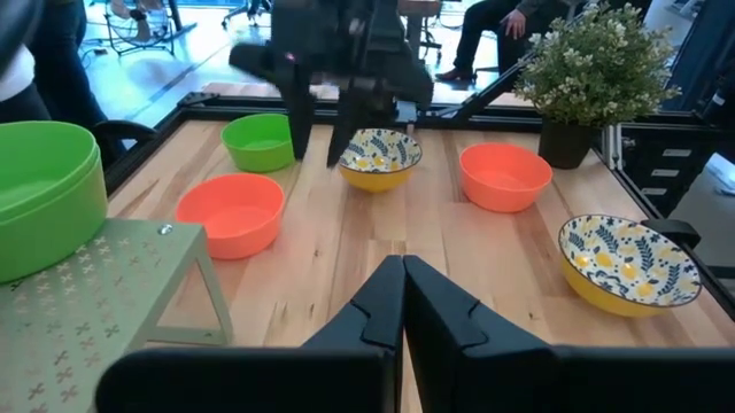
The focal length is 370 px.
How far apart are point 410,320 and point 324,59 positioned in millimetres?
261

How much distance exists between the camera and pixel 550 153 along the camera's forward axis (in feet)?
1.857

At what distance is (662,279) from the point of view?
360 millimetres

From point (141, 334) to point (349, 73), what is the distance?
0.233 metres

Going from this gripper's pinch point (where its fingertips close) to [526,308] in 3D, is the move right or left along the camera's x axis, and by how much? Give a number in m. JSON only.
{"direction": "right", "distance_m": 0.145}

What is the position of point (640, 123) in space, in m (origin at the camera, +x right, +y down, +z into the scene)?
(0.478, -0.154, 0.651)

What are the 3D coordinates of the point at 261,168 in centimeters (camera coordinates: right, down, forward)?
(-15.8, -6.1, 54.1)

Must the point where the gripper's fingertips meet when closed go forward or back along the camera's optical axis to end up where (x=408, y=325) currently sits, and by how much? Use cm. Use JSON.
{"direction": "back", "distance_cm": 1.8}

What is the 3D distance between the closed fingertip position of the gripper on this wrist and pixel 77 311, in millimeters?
195

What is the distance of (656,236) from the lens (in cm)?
37.4

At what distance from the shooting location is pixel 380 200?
50.3 centimetres

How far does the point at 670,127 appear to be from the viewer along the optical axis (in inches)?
25.22

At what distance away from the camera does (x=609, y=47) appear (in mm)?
440

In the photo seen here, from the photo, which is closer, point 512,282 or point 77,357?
point 77,357

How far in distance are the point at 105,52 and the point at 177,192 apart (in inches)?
163.23

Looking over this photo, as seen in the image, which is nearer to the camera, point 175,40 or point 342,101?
point 342,101

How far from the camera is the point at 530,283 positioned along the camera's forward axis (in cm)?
39.2

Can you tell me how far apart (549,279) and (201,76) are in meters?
3.591

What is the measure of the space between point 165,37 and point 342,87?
4354 millimetres

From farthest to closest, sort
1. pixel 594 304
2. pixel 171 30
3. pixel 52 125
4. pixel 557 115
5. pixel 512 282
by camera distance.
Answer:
pixel 171 30
pixel 557 115
pixel 512 282
pixel 594 304
pixel 52 125

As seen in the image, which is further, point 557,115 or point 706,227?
point 706,227

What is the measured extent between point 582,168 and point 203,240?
55.4 centimetres

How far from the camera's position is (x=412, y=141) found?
523 millimetres

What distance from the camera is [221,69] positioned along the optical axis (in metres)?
3.433

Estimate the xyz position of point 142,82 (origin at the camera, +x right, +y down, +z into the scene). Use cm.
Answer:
(-195.8, -110.5, 317.5)

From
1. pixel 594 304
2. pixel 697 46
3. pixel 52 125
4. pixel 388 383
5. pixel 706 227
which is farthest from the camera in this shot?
pixel 697 46

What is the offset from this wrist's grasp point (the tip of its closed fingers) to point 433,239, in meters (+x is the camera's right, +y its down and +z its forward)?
(0.065, 0.016, 0.335)
